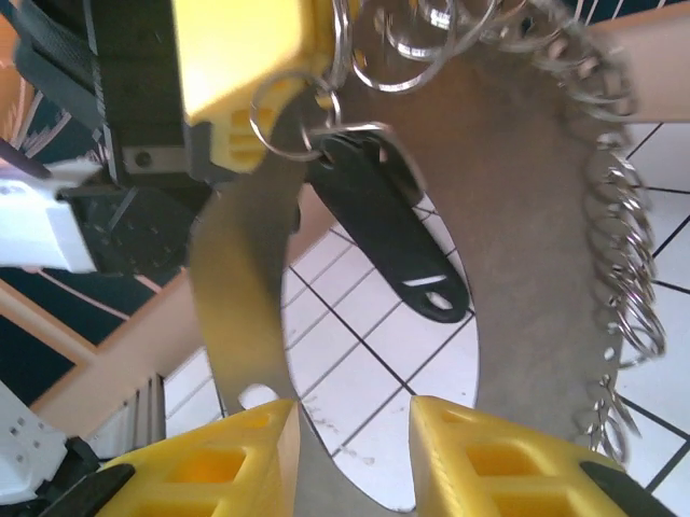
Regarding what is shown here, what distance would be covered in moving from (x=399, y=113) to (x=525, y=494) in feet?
0.248

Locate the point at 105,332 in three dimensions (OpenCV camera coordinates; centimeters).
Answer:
(-41.5, 12.0, 73.3)

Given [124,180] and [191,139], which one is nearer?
[191,139]

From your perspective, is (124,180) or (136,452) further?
(124,180)

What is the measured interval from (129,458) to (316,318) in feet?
1.749

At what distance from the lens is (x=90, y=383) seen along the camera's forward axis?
2.450ft

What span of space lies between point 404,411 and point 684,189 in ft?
1.072

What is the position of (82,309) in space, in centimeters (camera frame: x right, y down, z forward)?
(-44.0, 7.8, 70.8)

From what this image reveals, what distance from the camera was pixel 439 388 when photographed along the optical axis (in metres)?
0.390

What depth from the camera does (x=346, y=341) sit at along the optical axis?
1.706 feet

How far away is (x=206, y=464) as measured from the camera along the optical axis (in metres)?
0.072

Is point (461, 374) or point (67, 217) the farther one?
point (461, 374)

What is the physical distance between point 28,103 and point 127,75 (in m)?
0.623

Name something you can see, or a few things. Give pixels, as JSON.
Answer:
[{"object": "keyring", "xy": [377, 215]}, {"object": "key", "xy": [394, 233]}]

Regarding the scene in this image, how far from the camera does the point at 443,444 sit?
69mm

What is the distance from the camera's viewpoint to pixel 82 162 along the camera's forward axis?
0.275m

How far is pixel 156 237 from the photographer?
0.787 feet

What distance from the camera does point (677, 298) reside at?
31.8cm
